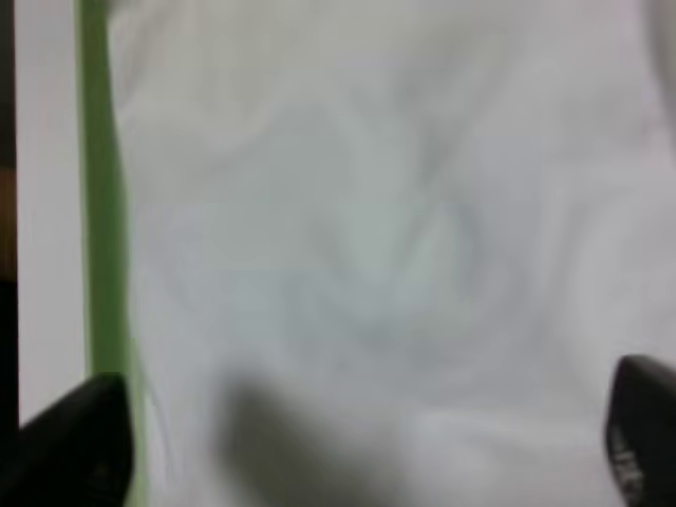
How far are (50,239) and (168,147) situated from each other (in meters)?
0.055

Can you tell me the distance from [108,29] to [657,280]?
0.198 meters

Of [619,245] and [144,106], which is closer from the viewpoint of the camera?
[619,245]

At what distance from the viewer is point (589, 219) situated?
17.7cm

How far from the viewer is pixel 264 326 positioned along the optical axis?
20.4 centimetres

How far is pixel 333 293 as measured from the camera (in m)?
0.198

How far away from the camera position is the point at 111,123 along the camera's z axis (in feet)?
0.750

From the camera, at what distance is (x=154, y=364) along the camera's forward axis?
0.212 meters

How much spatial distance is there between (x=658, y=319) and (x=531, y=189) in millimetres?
47

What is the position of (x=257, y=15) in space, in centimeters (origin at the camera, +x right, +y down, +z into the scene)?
(-2.7, -7.9, 21.7)

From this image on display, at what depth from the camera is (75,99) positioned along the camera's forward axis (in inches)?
9.20

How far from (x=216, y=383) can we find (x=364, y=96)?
0.337ft

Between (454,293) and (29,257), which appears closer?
(454,293)

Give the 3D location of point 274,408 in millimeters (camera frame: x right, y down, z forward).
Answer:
(-20, 49, 199)

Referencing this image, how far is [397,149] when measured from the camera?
0.648ft

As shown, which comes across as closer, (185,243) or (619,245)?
(619,245)

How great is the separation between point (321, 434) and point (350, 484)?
0.053 ft

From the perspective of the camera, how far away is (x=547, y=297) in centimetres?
17.8

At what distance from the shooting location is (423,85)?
0.197m

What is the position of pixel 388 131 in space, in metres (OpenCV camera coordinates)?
(0.016, -0.037, 0.199)
